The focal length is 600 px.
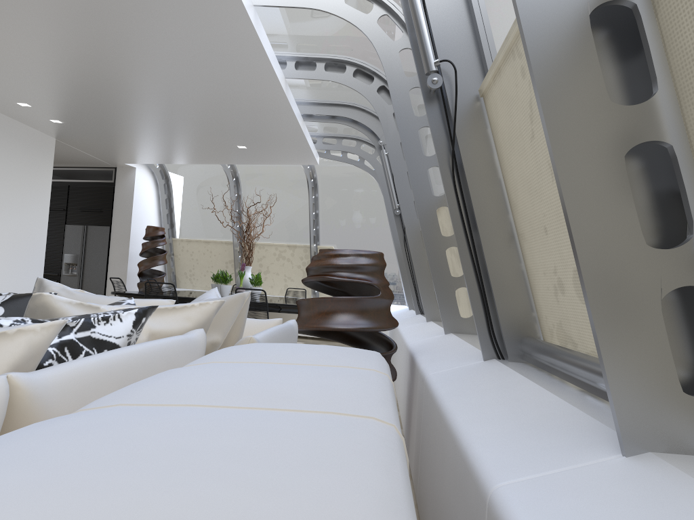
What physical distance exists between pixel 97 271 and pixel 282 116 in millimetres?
5935

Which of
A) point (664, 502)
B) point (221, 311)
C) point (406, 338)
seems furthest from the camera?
point (406, 338)

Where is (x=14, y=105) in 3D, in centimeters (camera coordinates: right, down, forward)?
(-399, -186, 721)

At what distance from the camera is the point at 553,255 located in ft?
7.12

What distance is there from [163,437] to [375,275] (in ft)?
9.69

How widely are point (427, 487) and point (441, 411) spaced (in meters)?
0.44

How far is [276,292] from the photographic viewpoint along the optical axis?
38.0 feet

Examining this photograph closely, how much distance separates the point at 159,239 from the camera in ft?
34.3

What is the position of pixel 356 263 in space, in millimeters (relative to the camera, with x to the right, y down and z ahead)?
(56, 18, 3452)

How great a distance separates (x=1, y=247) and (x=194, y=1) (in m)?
5.29

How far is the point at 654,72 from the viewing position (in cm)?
121

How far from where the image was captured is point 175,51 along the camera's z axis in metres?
5.11

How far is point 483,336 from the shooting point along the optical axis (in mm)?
2718

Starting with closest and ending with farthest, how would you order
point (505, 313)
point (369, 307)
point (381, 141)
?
point (505, 313) < point (369, 307) < point (381, 141)

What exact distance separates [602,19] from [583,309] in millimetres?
989

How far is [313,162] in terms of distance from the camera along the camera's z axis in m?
9.36

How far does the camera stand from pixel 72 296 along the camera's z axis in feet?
7.90

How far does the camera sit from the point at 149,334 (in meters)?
1.62

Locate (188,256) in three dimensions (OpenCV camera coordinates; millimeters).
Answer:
(-3166, -74, 11971)

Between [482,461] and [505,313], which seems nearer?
[482,461]

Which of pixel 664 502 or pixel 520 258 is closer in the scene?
pixel 664 502

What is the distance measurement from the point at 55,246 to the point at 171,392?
38.6ft

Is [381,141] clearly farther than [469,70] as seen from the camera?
Yes
